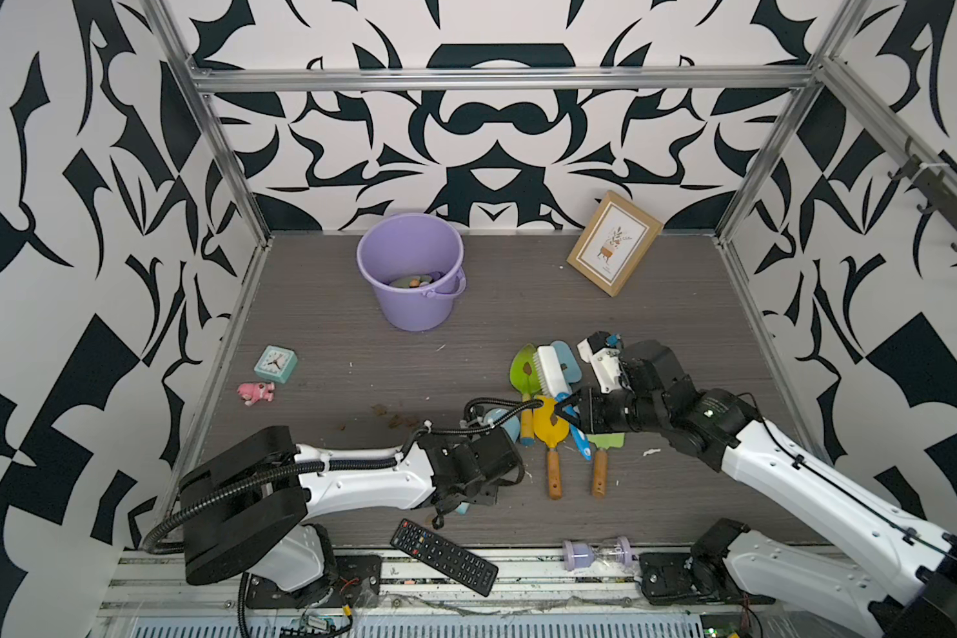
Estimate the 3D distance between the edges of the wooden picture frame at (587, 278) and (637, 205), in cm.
19.7
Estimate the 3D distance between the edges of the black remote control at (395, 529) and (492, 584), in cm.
17.5
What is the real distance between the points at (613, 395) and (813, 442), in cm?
55.7
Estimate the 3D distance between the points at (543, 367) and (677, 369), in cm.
24.3
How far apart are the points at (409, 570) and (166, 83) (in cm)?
94.4
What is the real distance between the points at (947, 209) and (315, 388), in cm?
104.7
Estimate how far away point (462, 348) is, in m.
1.03
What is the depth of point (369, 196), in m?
1.18
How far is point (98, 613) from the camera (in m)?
0.73
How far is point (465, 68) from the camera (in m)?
0.96
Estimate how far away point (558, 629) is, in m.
0.72
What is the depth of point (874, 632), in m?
0.47
